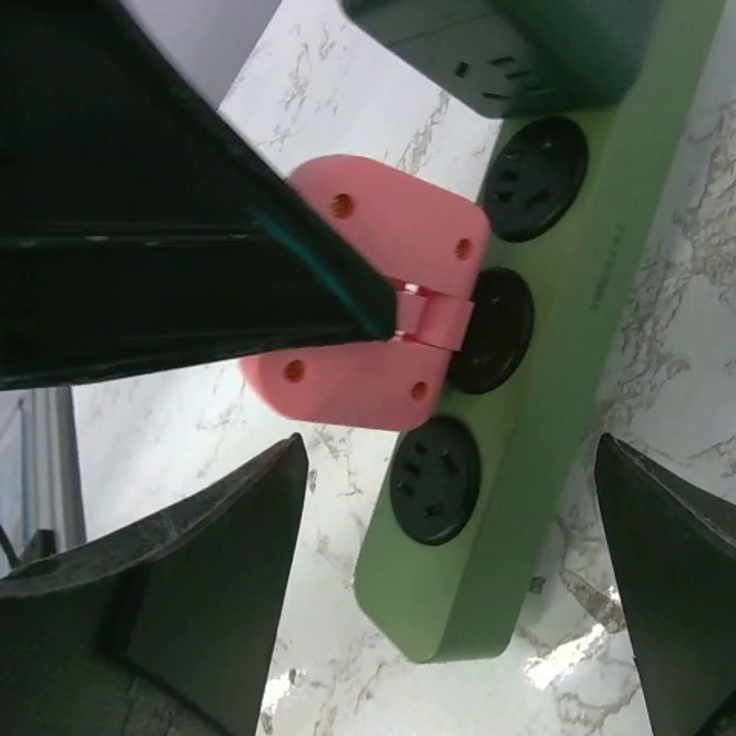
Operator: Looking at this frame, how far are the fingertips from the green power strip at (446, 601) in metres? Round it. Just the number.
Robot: 0.04
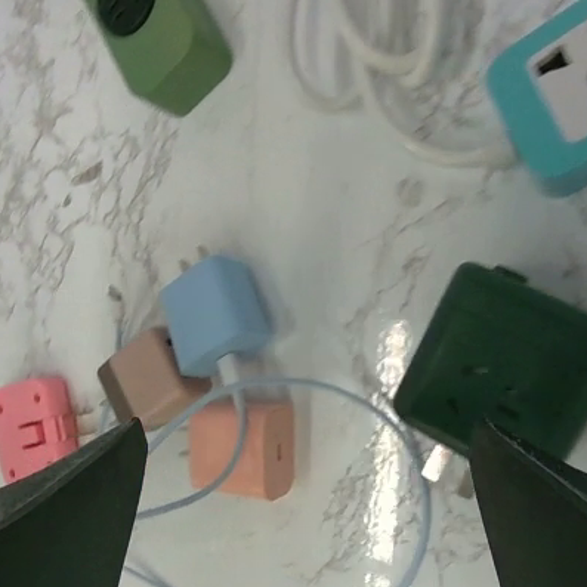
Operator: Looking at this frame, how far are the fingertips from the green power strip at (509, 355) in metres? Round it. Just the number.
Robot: 0.07
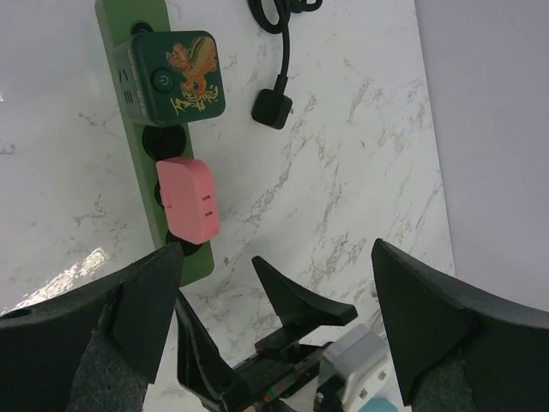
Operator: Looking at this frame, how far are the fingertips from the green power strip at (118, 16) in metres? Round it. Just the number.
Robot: 0.21
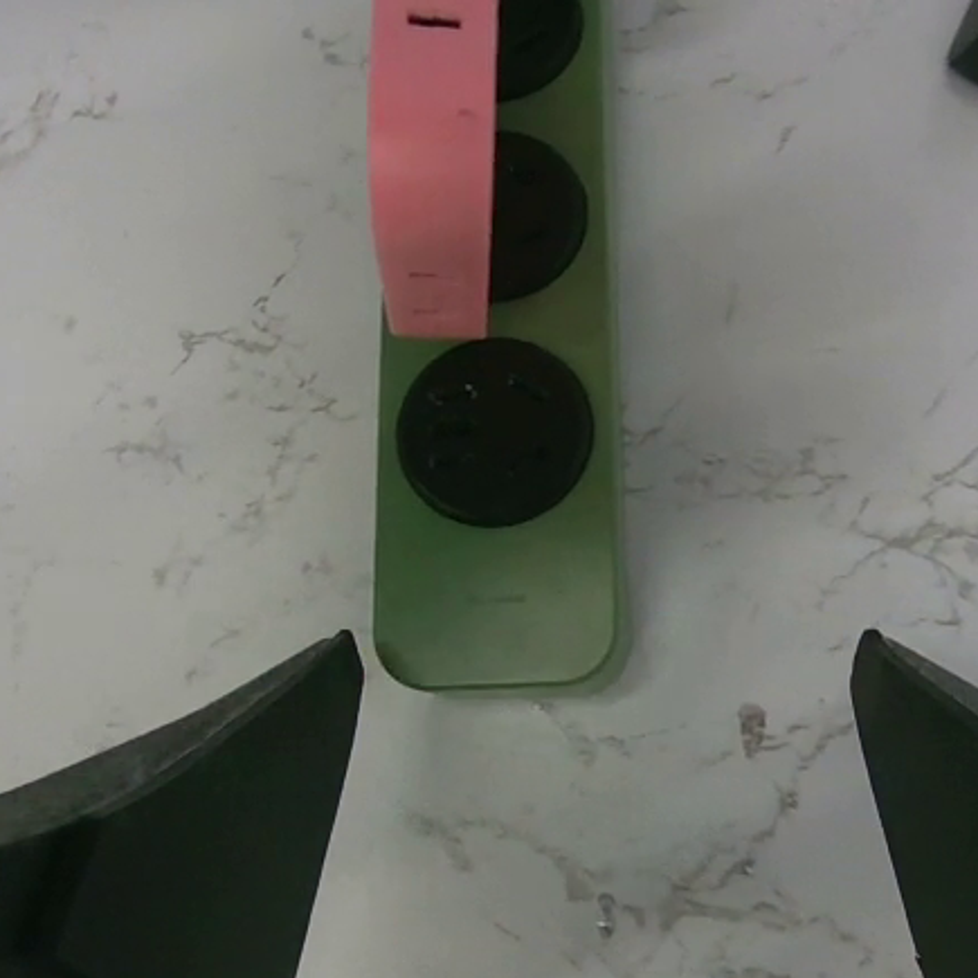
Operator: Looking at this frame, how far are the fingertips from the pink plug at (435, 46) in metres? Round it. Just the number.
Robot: 0.10
